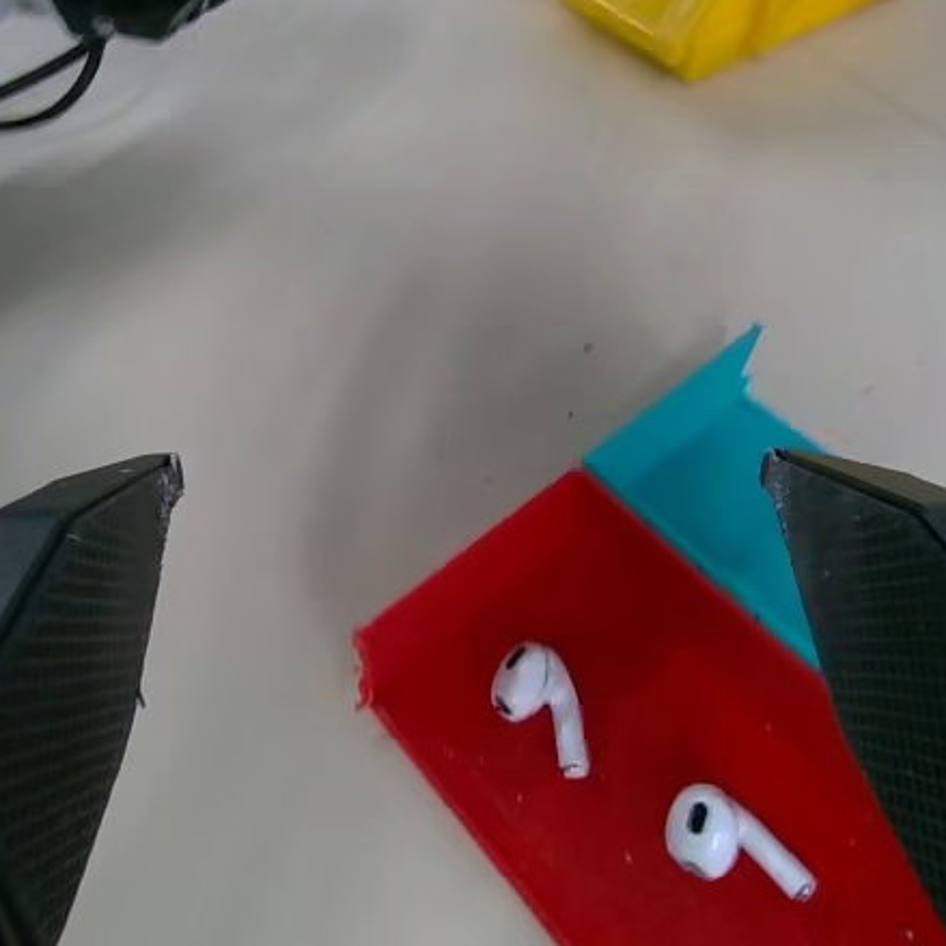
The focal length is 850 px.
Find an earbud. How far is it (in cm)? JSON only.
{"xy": [529, 682], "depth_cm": 20.1}
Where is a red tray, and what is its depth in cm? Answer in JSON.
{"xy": [692, 697], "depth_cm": 21.2}
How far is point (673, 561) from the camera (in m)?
0.212
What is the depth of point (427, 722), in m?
0.211
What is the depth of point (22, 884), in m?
0.063
